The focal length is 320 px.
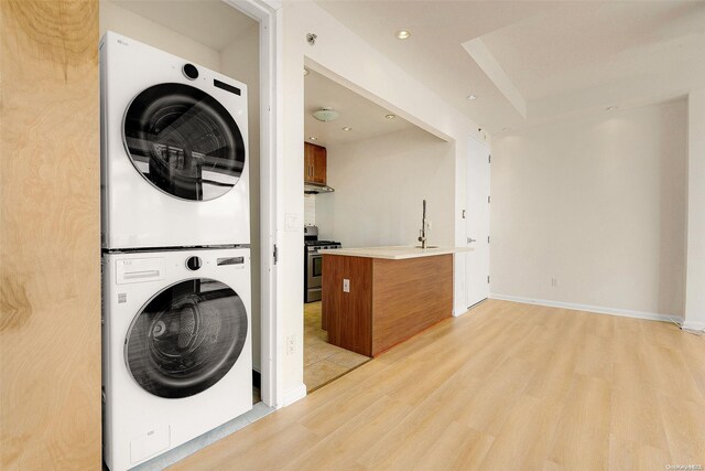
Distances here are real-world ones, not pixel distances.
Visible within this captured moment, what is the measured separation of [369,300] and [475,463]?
1.40m

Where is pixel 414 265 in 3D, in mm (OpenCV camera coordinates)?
(629, 300, 3207)

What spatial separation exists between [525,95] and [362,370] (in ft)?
12.9

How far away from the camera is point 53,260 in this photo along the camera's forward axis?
1.12 metres

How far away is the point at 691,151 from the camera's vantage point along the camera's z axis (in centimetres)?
345

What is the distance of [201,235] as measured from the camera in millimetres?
1565

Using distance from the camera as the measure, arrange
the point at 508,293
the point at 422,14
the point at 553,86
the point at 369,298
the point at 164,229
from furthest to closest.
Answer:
the point at 508,293
the point at 553,86
the point at 369,298
the point at 422,14
the point at 164,229

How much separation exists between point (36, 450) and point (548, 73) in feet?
15.7

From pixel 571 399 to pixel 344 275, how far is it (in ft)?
6.01

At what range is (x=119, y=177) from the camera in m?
1.31

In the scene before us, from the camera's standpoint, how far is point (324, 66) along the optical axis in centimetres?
217

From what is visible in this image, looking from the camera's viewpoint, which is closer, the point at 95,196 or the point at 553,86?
the point at 95,196

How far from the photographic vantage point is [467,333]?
330cm

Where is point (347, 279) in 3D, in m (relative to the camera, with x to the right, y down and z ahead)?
(-0.04, 0.40, 2.85)

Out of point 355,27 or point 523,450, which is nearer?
point 523,450

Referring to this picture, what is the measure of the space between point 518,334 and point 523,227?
206 cm

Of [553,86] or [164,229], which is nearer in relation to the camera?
[164,229]

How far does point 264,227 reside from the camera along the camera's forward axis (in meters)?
1.88

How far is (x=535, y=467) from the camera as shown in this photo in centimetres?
144

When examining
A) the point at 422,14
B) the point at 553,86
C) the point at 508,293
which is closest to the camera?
the point at 422,14

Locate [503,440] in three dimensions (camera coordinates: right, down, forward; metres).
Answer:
(0.77, 1.04, 1.62)

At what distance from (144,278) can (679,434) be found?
277 cm

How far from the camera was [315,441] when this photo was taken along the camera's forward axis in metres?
1.60
